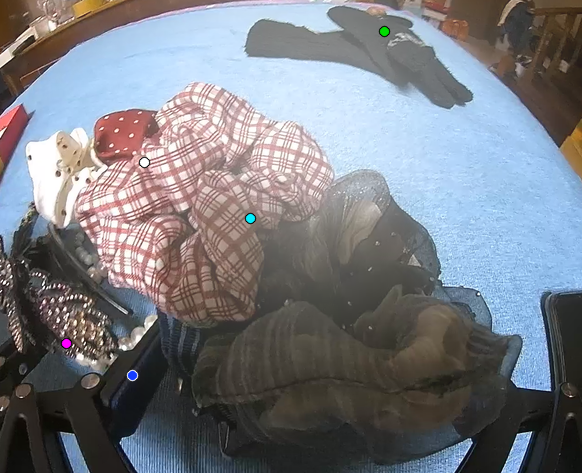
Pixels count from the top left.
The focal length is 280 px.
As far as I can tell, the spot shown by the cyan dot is 3.2 inches from the camera.
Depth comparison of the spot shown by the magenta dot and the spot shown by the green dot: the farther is the spot shown by the green dot.
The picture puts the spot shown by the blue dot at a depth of 2.6 inches.
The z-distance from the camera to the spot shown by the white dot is 3.3 inches.
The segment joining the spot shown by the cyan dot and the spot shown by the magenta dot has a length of 3.8 inches.
